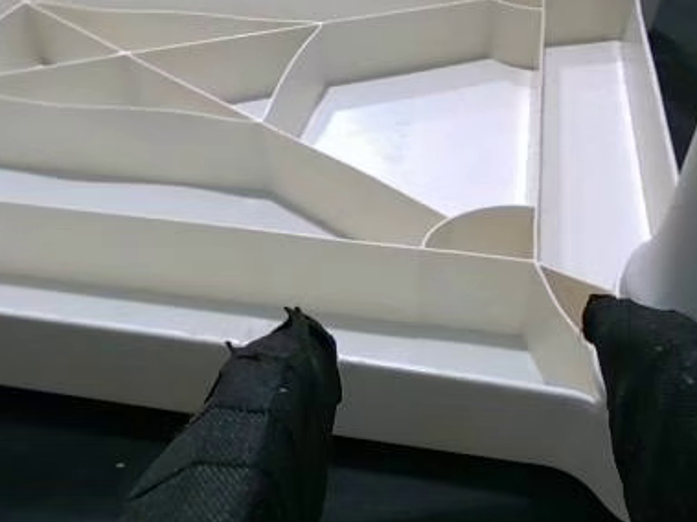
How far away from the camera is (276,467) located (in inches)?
2.81

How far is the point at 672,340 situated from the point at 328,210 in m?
0.200

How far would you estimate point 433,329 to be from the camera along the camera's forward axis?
222mm

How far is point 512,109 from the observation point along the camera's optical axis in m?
0.346

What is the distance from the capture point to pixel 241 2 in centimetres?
42.8

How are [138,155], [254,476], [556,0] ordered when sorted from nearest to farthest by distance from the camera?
[254,476] < [138,155] < [556,0]

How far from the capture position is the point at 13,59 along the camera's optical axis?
369 mm

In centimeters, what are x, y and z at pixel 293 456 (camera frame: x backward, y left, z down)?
(-7.7, 0.5, 2.0)

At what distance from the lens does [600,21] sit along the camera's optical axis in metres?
0.403

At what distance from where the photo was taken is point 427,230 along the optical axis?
0.803 ft

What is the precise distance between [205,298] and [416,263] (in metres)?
0.066

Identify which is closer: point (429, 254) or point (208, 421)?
point (208, 421)

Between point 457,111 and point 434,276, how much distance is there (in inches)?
5.97

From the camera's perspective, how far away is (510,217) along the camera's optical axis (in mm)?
236

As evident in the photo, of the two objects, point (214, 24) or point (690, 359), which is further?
point (214, 24)

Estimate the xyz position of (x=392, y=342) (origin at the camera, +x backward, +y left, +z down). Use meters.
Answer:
(-0.218, -0.013, 0.024)

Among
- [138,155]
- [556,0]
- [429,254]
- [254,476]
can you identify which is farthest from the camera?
[556,0]

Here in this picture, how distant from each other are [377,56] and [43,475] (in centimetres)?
24.4

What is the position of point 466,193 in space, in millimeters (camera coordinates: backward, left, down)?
(-288, -46, -26)

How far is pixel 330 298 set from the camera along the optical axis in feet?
0.731

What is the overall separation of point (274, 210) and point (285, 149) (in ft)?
0.075

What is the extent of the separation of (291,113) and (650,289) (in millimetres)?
191

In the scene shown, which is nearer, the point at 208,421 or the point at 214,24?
the point at 208,421
